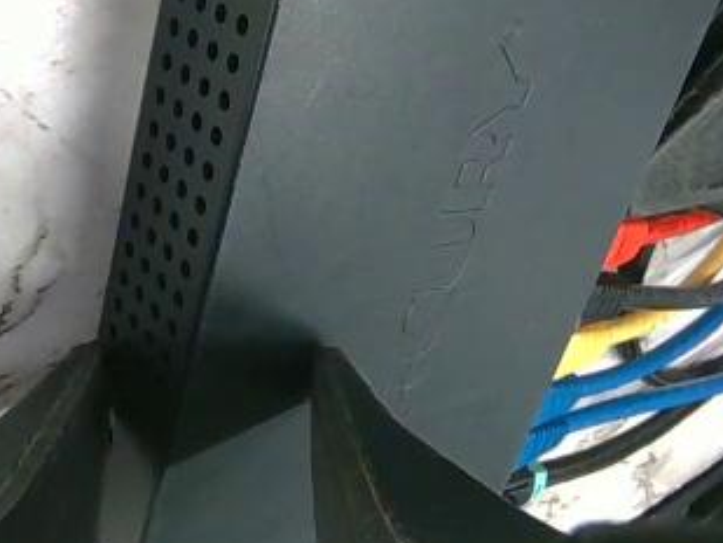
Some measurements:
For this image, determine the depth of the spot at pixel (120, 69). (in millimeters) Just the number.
127

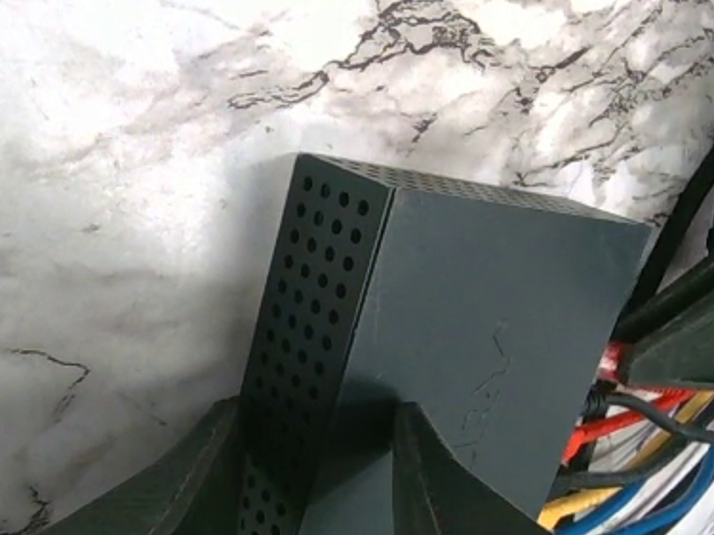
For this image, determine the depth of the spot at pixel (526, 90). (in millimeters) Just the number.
179

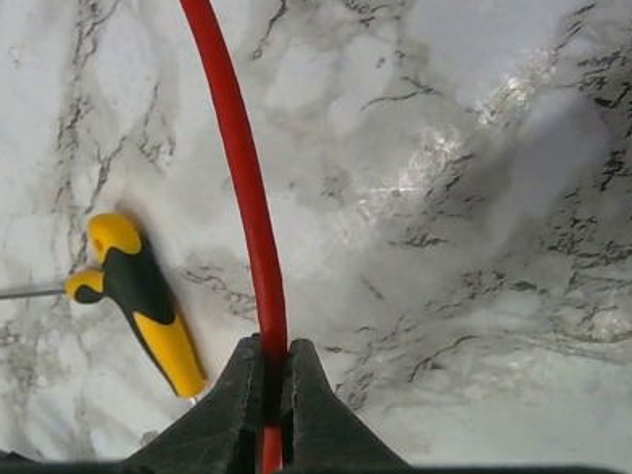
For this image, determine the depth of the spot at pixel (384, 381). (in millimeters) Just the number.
199

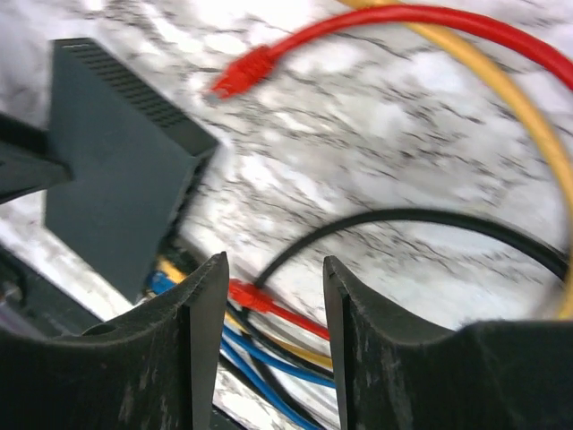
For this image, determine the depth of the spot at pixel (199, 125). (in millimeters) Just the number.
194

